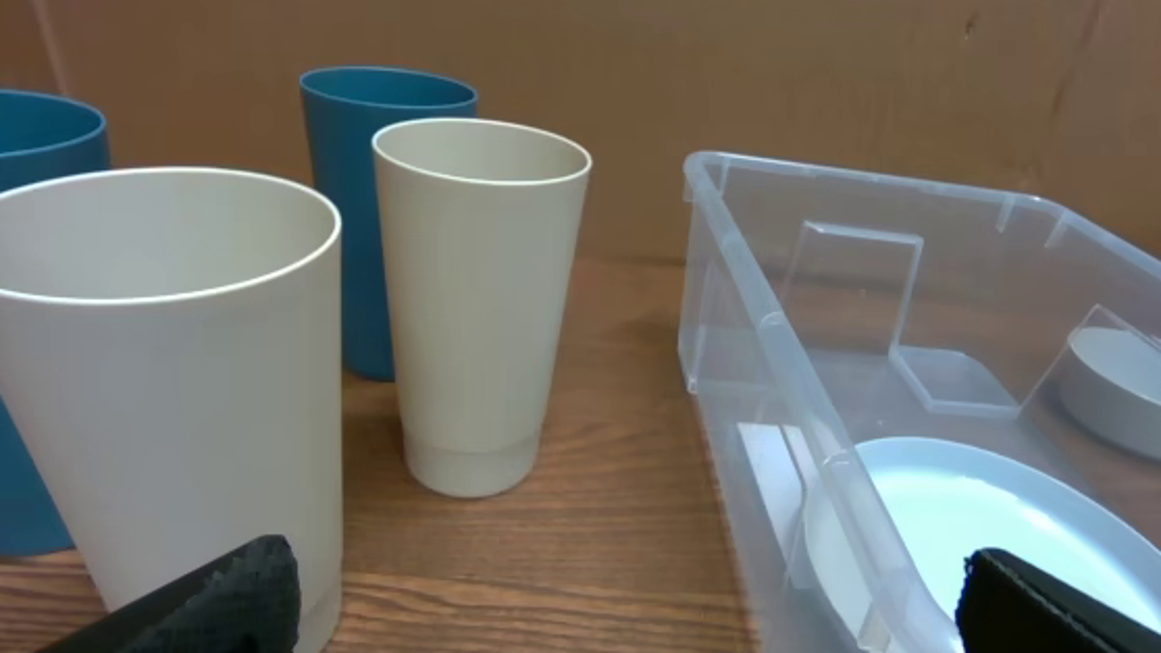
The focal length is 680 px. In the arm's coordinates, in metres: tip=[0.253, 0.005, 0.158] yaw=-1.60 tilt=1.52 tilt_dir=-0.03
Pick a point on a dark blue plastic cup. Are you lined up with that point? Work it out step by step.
Dark blue plastic cup: at (34, 132)
Spot straight below the gripper: below the picture
Error right in the picture ≈ -0.238 m
Error up in the picture ≈ 0.201 m
Picture right, in the arm's axes = (cos(yaw), sin(yaw)) = (cos(-1.60), sin(-1.60)) = (-0.029, -1.000)
Picture up, in the arm's axes = (-sin(yaw), cos(yaw)) = (1.000, -0.029)
Move = error right × picture right + error up × picture up = -0.238 × (-0.029, -1.000) + 0.201 × (1.000, -0.029) = (0.208, 0.232) m
New position = tip + move = (0.253, 0.005) + (0.208, 0.232) = (0.461, 0.237) m
Length of the move = √(0.208² + 0.232²) = 0.312 m
Lined up (within 0.02 m)? 0.312 ≥ 0.02, so no
